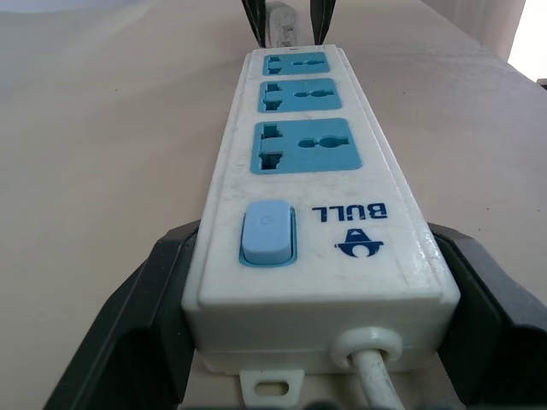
the switch located at (x=267, y=238) width, estimated: 1.0 centimeters.
